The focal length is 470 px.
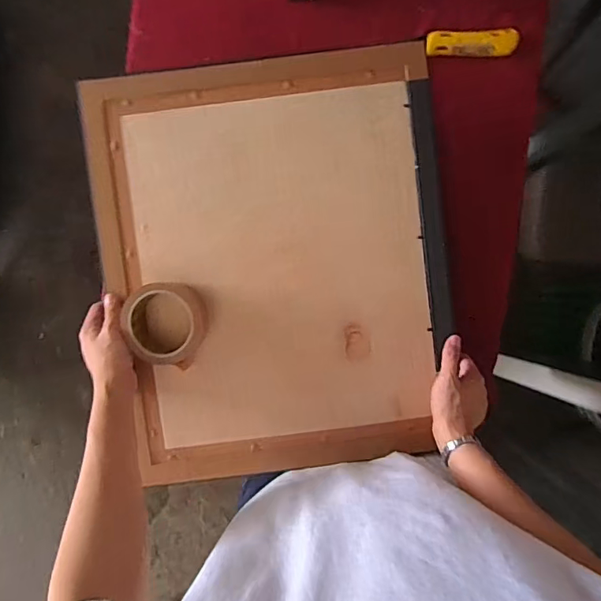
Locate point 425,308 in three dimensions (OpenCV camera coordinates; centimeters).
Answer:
(16.9, 1.1, 63.5)

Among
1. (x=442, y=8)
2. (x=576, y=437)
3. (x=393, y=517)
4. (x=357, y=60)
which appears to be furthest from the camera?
(x=576, y=437)

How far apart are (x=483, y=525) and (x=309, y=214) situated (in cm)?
41.3

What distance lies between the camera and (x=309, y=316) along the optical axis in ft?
2.084

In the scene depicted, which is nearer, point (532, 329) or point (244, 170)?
point (244, 170)

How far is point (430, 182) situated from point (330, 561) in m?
0.467

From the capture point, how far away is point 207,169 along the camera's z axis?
62.5cm

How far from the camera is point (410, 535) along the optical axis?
38.2 centimetres

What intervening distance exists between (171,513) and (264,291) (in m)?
1.144

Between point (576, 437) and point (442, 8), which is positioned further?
point (576, 437)

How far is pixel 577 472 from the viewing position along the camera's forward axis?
4.018 ft

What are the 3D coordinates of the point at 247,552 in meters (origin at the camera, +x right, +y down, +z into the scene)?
(-0.049, 0.232, 0.433)

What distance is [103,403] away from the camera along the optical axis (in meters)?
0.545

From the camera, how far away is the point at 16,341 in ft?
4.834

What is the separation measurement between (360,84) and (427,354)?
1.216 feet

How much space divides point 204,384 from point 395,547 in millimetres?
337

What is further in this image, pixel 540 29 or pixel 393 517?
pixel 540 29

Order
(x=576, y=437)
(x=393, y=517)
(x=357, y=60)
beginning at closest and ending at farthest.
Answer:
(x=393, y=517) → (x=357, y=60) → (x=576, y=437)

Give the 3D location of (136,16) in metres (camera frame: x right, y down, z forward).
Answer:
(-0.244, -0.422, 0.701)

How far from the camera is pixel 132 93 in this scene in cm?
61.4

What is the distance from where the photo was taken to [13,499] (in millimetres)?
1521

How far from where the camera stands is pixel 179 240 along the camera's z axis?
0.629 meters

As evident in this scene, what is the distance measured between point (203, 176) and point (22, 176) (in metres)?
1.054
